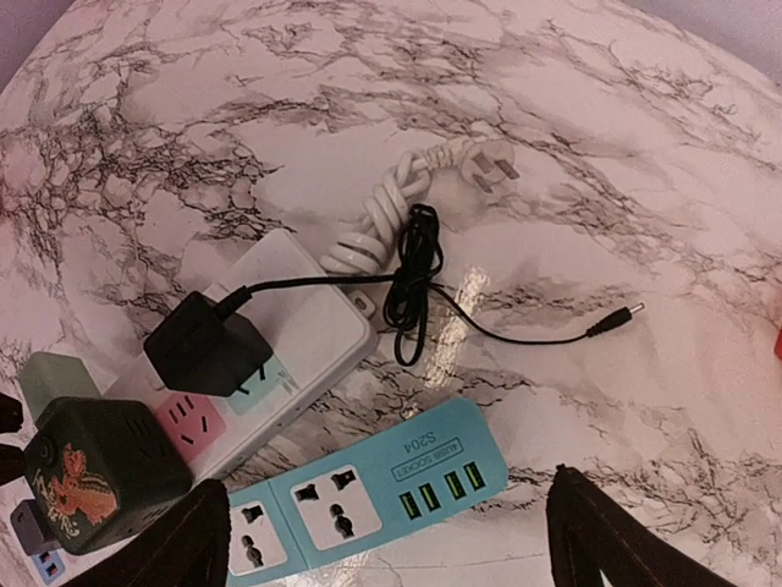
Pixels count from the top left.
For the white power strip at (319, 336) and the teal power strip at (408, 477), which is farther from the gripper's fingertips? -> The white power strip
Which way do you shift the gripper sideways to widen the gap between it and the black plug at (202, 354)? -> Right
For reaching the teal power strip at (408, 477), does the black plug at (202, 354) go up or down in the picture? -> Down
